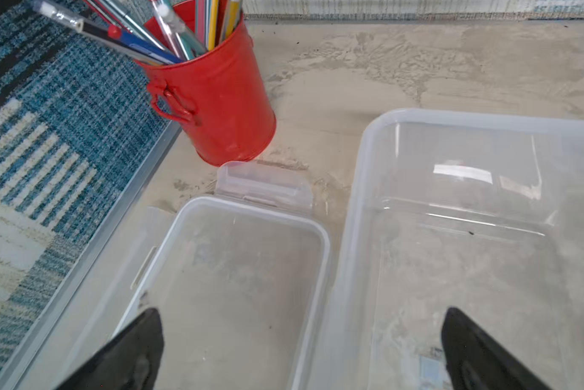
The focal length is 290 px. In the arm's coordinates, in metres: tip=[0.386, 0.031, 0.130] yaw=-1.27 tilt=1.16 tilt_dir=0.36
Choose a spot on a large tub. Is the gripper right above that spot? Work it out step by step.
Large tub: at (526, 264)
Going straight down, the gripper lands at: (328, 361)
Offset right in the image ≈ 0.138 m
Offset up in the image ≈ 0.048 m
Image right, in the arm's axes = (cos(yaw), sin(yaw)) = (cos(-1.27), sin(-1.27)) = (0.296, -0.955)
Image up, in the arm's axes = (-sin(yaw), cos(yaw)) = (0.955, 0.296)
Move = offset right × image right + offset up × image up = 0.138 × (0.296, -0.955) + 0.048 × (0.955, 0.296) = (0.087, -0.118) m
Goal = tip + move = (0.386, 0.031) + (0.087, -0.118) = (0.473, -0.087) m
Length of the move = √(0.087² + (-0.118)²) = 0.147 m
Lined up (within 0.02 m)? 0.147 ≥ 0.02, so no
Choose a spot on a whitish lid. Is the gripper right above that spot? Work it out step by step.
Whitish lid: at (236, 299)
Going straight down, the gripper lands at: (328, 361)
Offset right in the image ≈ -0.068 m
Offset up in the image ≈ 0.038 m
Image right, in the arm's axes = (cos(yaw), sin(yaw)) = (cos(-1.27), sin(-1.27)) = (0.296, -0.955)
Image up, in the arm's axes = (-sin(yaw), cos(yaw)) = (0.955, 0.296)
Move = offset right × image right + offset up × image up = -0.068 × (0.296, -0.955) + 0.038 × (0.955, 0.296) = (0.016, 0.076) m
Goal = tip + move = (0.386, 0.031) + (0.016, 0.076) = (0.402, 0.107) m
Length of the move = √(0.016² + 0.076²) = 0.078 m
Lined up (within 0.02 m)? 0.078 ≥ 0.02, so no
